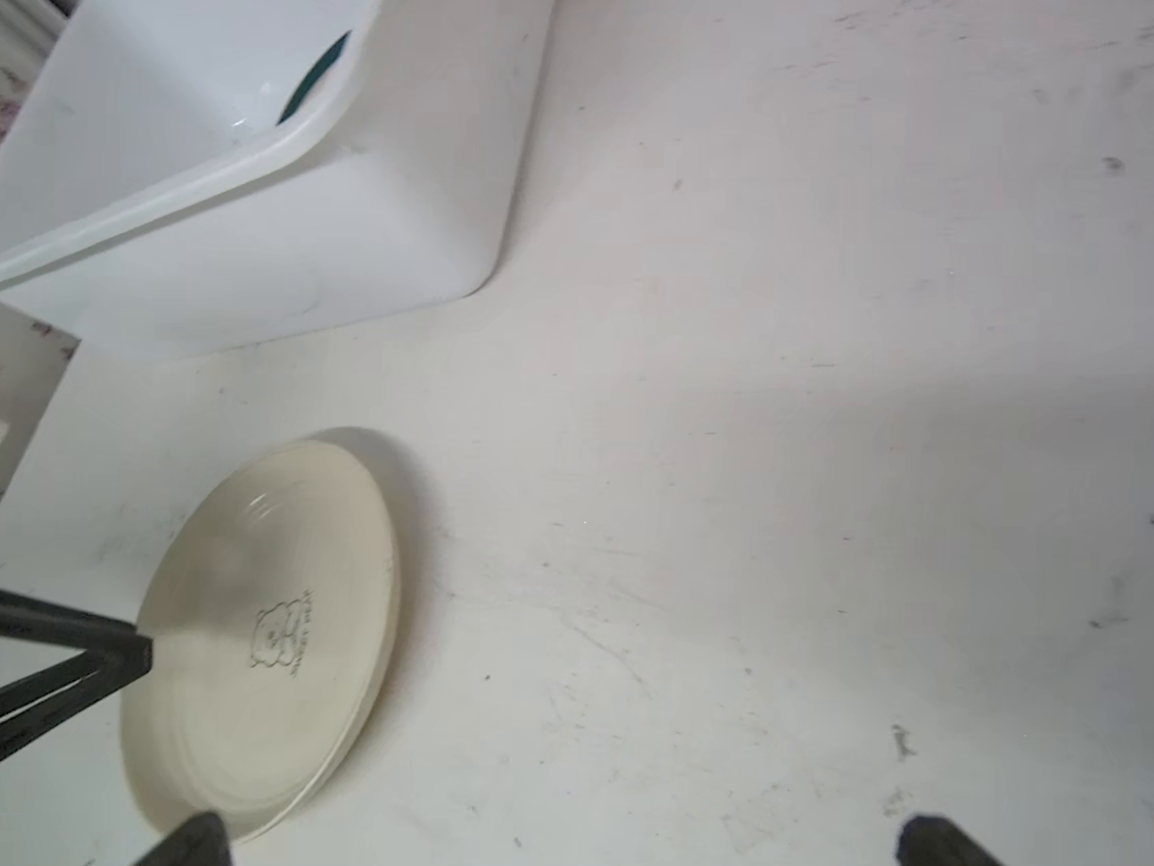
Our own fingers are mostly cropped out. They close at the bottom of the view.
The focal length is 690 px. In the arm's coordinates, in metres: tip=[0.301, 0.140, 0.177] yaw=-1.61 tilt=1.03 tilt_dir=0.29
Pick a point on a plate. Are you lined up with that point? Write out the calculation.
Plate: at (270, 602)
Spot straight below the gripper: (798, 849)
Error right in the image: about -0.279 m
Error up in the image: about 0.114 m
Image right, in the arm's axes = (cos(yaw), sin(yaw)) = (cos(-1.61), sin(-1.61)) = (-0.039, -0.999)
Image up, in the arm's axes = (-sin(yaw), cos(yaw)) = (0.999, -0.039)
Move = error right * image right + error up * image up = -0.279 * (-0.039, -0.999) + 0.114 * (0.999, -0.039) = (0.125, 0.274) m
New position = tip + move = (0.301, 0.140) + (0.125, 0.274) = (0.426, 0.414) m
Distance to move = sqrt(0.125^2 + 0.274^2) = 0.301 m
Lined up (within 0.02 m)? 0.301 >= 0.02, so no
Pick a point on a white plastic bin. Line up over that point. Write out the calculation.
White plastic bin: at (174, 223)
Spot straight below the gripper: (798, 849)
Error right in the image: about -0.263 m
Error up in the image: about 0.276 m
Image right, in the arm's axes = (cos(yaw), sin(yaw)) = (cos(-1.61), sin(-1.61)) = (-0.039, -0.999)
Image up, in the arm's axes = (-sin(yaw), cos(yaw)) = (0.999, -0.039)
Move = error right * image right + error up * image up = -0.263 * (-0.039, -0.999) + 0.276 * (0.999, -0.039) = (0.286, 0.252) m
New position = tip + move = (0.301, 0.140) + (0.286, 0.252) = (0.587, 0.392) m
Distance to move = sqrt(0.286^2 + 0.252^2) = 0.381 m
Already lined up (within 0.02 m)? 0.381 >= 0.02, so no
